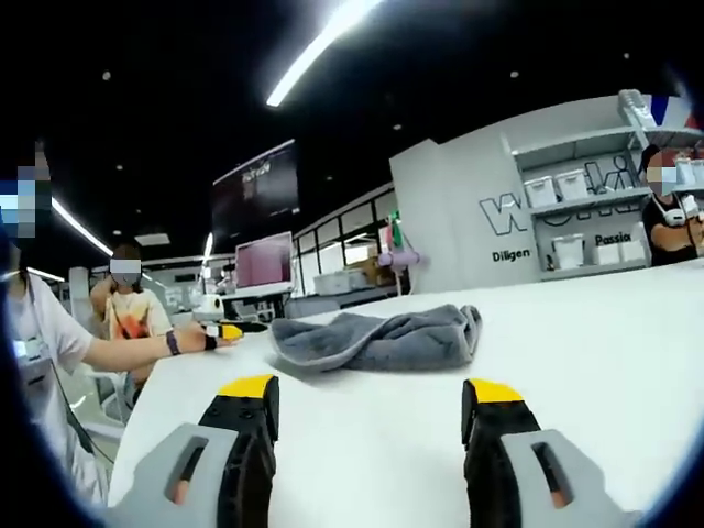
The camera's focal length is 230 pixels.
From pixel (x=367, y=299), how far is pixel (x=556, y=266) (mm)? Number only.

2152

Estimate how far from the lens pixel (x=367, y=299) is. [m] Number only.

2.789

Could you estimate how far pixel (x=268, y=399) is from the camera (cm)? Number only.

8.7

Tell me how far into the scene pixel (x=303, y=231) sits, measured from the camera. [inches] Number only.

239.1

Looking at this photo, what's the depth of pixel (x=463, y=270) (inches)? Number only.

107.8

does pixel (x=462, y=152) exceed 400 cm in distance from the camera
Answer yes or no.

no

